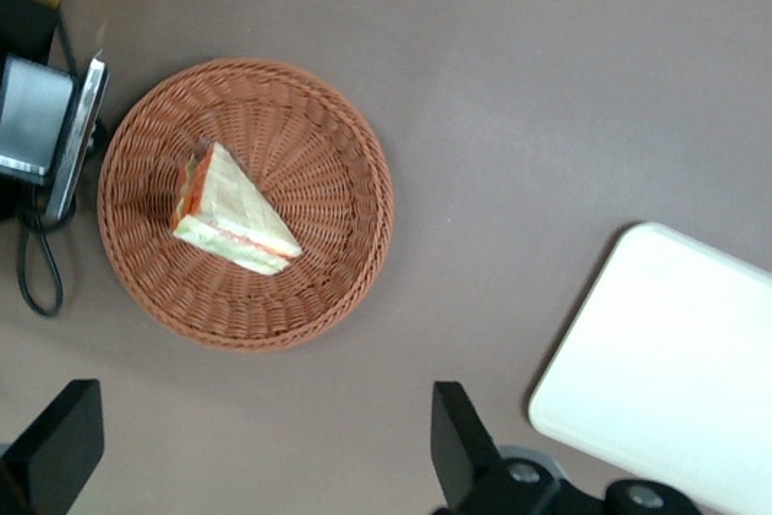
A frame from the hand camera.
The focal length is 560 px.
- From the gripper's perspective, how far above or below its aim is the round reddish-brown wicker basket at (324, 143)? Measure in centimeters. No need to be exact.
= up by 5
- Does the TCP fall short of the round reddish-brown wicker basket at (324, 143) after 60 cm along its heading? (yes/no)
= No
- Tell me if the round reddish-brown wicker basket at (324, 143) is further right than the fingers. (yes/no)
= Yes
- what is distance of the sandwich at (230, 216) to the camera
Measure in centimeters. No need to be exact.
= 50
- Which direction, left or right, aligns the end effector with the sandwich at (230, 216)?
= left
